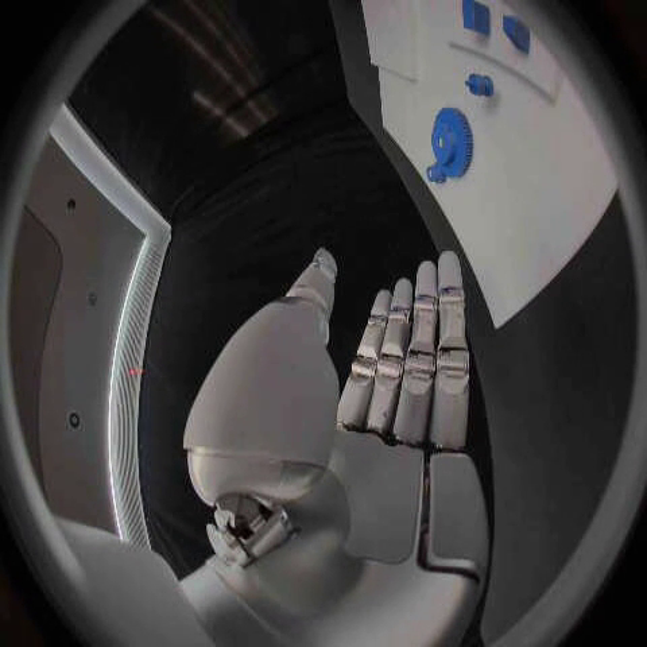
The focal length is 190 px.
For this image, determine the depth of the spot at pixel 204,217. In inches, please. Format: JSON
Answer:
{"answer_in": 53.8}
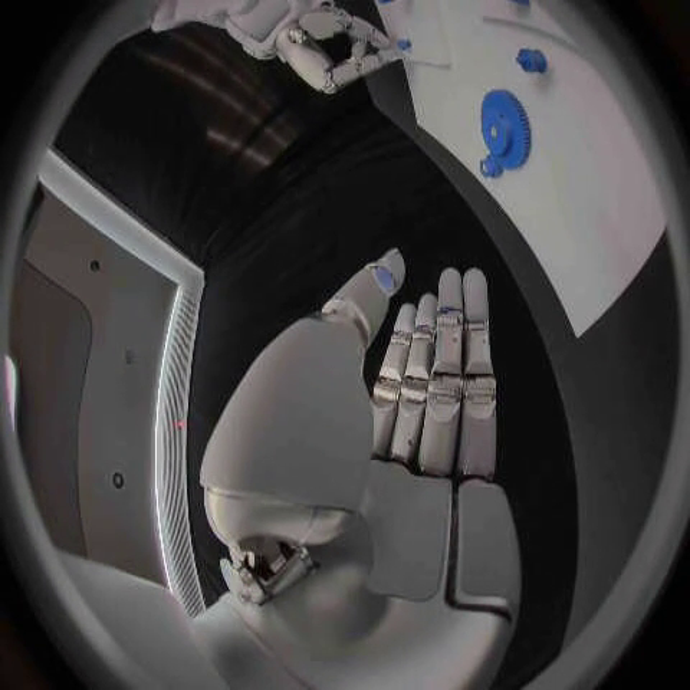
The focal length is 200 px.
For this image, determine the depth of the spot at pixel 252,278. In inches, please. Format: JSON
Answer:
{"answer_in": 49.9}
